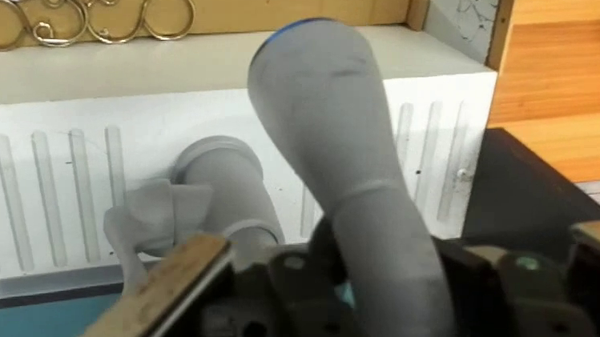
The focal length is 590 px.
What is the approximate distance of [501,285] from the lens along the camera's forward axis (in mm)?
128

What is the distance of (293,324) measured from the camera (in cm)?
9.8

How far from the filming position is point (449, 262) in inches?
6.07

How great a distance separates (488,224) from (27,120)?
0.27 metres

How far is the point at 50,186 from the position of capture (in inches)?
11.82

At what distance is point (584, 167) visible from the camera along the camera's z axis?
0.40 meters

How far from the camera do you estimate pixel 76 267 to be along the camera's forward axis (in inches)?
12.82

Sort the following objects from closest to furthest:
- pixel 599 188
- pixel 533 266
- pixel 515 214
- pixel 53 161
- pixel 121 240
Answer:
pixel 533 266
pixel 121 240
pixel 53 161
pixel 515 214
pixel 599 188

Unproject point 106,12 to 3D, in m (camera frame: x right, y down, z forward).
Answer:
(-0.121, -0.098, 0.362)

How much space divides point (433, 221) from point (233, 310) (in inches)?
11.47

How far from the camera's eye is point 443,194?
1.244 feet

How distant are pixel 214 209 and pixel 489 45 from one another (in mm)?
194

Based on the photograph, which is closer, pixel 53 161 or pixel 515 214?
pixel 53 161

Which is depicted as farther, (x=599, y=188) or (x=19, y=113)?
(x=599, y=188)

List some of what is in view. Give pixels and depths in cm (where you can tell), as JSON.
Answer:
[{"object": "ribbed ledge", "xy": [146, 154], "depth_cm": 30.7}, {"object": "tap nozzle", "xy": [327, 118]}]

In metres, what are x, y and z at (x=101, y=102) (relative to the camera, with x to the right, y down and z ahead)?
(-0.100, -0.033, 0.289)

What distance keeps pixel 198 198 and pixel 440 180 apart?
0.559ft

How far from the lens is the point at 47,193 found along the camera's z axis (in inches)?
11.87
